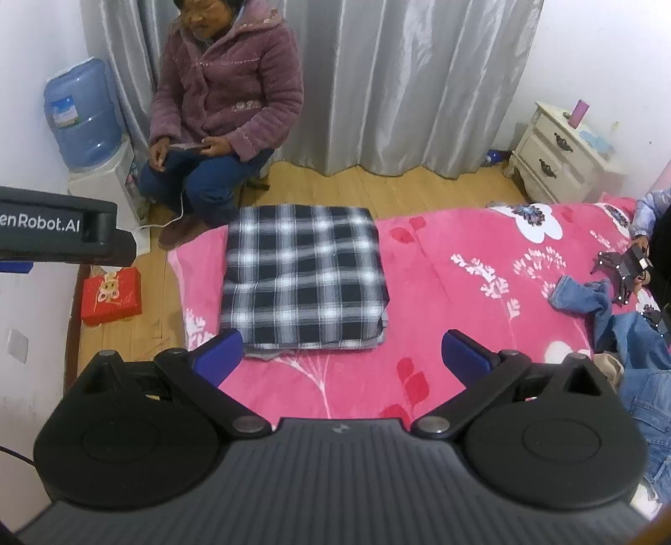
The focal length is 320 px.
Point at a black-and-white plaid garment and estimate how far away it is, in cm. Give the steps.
Pixel: (304, 279)
Opposite edges: (223, 285), (384, 274)
Apparent size = sqrt((384 - 223)^2 + (285 - 274)^2) = 161 px
Physical size ≈ 25.2 cm
Distance = focal length * physical size / apparent size = 320 * 25.2 / 161 = 50.1 cm
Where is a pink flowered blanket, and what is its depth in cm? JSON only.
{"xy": [457, 294], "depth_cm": 58.4}
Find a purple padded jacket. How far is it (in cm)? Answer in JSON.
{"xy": [229, 84], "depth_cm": 75.0}
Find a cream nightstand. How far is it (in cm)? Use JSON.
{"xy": [562, 155], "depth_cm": 123.2}
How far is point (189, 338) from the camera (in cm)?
46.6
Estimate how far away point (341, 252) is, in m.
0.500
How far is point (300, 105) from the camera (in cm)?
86.4
